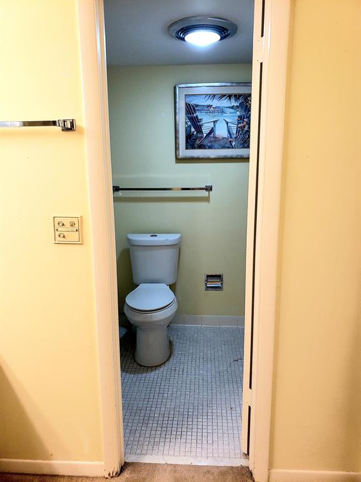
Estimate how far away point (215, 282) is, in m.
3.091
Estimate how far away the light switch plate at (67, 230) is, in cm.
142.7
